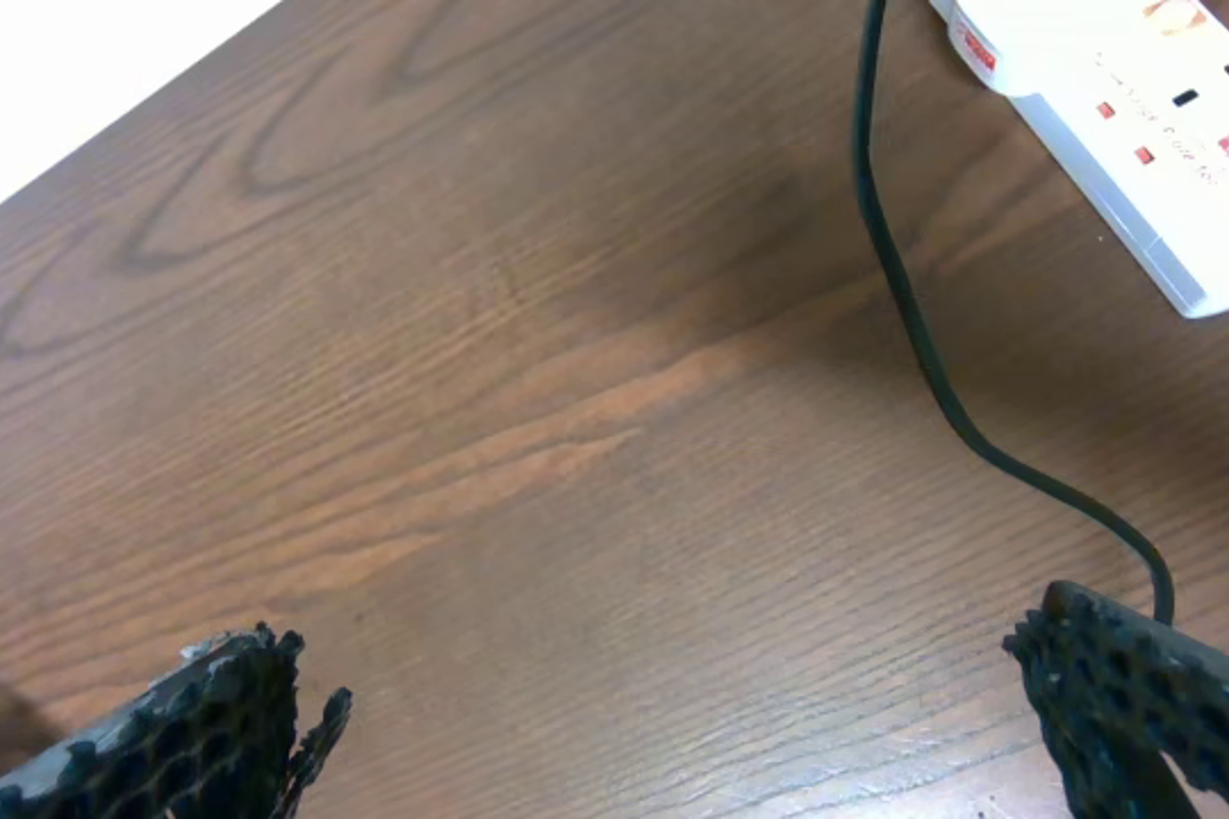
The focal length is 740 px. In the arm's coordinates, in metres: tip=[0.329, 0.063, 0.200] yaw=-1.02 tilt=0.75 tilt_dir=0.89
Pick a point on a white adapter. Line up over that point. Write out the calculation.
White adapter: pixel (1214, 171)
Where the gripper would land: (793, 631)
Gap right in the picture ≈ 0.153 m
Gap up in the picture ≈ 0.153 m
Picture right, in the arm's axes = (cos(yaw), sin(yaw)) = (cos(-1.02), sin(-1.02)) = (0.523, -0.852)
Picture up, in the arm's axes = (-sin(yaw), cos(yaw)) = (0.852, 0.523)
Move = gap right × picture right + gap up × picture up = 0.153 × (0.523, -0.852) + 0.153 × (0.852, 0.523) = (0.210, -0.050) m
Target = tip + move = (0.329, 0.063) + (0.210, -0.050) = (0.539, 0.013) m
Distance to move = √(0.210² + (-0.050)²) = 0.216 m
Lined up to begin with (within 0.02 m)? 0.216 ≥ 0.02, so no
